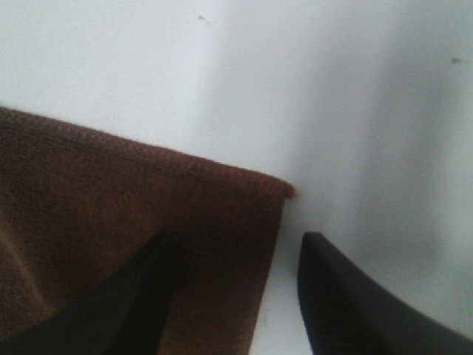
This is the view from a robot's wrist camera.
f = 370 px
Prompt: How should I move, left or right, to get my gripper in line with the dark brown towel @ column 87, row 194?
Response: Left

